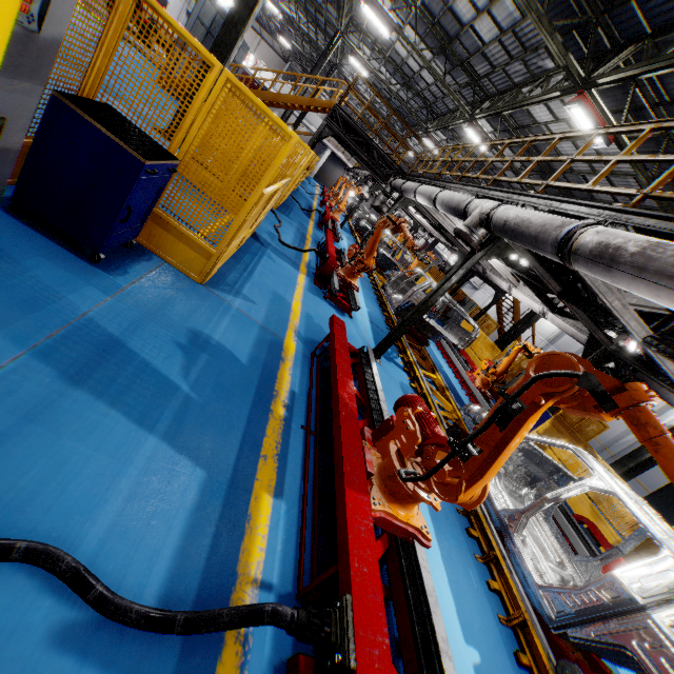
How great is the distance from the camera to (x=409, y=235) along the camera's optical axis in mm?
7969

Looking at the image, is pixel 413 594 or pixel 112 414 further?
pixel 413 594

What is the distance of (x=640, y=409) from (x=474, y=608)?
9.23 feet

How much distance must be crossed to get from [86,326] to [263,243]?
552cm

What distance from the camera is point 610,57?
341 inches

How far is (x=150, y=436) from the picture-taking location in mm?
2498

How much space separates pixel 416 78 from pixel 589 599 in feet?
80.7

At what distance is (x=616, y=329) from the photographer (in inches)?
213

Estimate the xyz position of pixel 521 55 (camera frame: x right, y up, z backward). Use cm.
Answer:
(634, 967, -1156)

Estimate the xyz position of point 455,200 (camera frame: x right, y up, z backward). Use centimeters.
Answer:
(248, 285, -705)

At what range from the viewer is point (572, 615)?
10.6ft

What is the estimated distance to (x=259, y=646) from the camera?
6.57 feet

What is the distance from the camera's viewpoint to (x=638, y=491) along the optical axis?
21359 millimetres

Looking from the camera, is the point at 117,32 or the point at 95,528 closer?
the point at 95,528

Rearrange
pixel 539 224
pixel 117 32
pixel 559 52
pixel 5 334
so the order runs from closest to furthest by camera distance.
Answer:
pixel 5 334 < pixel 117 32 < pixel 539 224 < pixel 559 52

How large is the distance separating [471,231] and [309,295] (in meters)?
3.46

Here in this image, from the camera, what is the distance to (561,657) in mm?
3410

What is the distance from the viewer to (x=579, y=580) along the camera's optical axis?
4711 millimetres

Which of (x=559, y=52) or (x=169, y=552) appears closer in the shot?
(x=169, y=552)

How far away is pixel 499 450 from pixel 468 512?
3017 millimetres

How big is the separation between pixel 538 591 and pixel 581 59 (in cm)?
1350

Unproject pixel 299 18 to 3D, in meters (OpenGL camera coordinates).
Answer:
(-3.09, 26.32, -27.84)

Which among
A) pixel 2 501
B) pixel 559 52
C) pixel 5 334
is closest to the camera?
pixel 2 501
